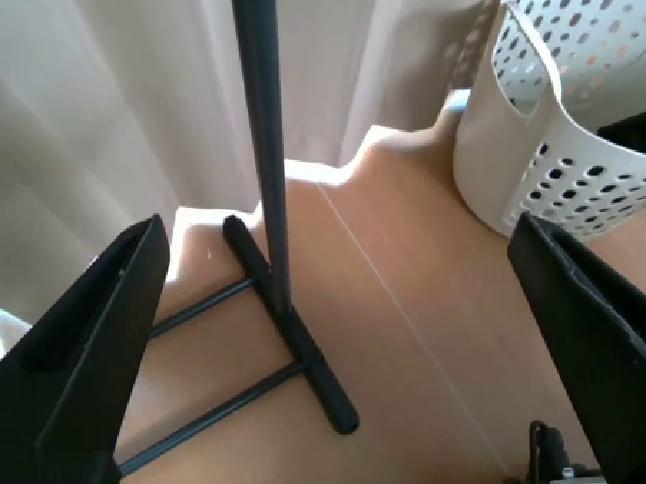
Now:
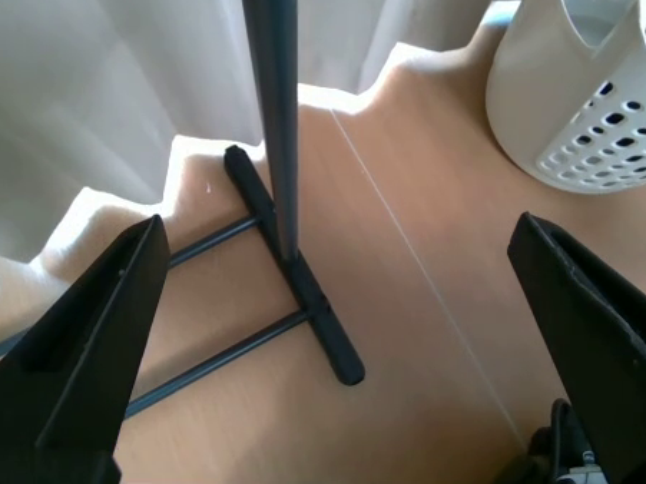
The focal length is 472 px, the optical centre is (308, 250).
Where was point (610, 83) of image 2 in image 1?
[545, 144]
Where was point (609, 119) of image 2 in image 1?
[551, 175]
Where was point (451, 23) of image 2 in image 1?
[416, 106]
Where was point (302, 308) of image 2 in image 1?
[297, 360]
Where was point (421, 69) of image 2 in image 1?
[395, 147]
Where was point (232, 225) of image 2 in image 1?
[230, 286]
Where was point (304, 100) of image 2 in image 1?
[291, 174]
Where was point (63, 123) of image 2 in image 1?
[87, 190]
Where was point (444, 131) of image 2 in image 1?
[419, 198]
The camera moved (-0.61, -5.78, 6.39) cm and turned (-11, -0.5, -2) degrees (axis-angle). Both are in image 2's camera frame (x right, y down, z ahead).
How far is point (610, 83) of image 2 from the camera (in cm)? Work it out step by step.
Match in image 1: (545, 144)
Lens distortion: small
Corrected for the turn = (545, 144) rotated by (11, 0.5, 2) degrees = (571, 52)
Shift in x = 571 - 610 = -39 px
Pixels from centre = 571 - 308 = 263 px
Depth = (focal length × move right - pixels from centre × move ahead) / shift = (472 × (-0.61) - 263 × 6.39) / (-39) = (-287.92 - 1680.57) / (-39) = -1968.49 / (-39) = 50.5 cm
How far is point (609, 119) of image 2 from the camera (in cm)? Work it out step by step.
Match in image 1: (551, 175)
Lens distortion: small
Corrected for the turn = (551, 175) rotated by (11, 0.5, 2) degrees = (573, 87)
Shift in x = 573 - 609 = -36 px
Pixels from centre = 573 - 308 = 265 px
Depth = (focal length × move right - pixels from centre × move ahead) / shift = (472 × (-0.61) - 265 × 6.39) / (-36) = (-287.92 - 1693.35) / (-36) = -1981.27 / (-36) = 55.0 cm
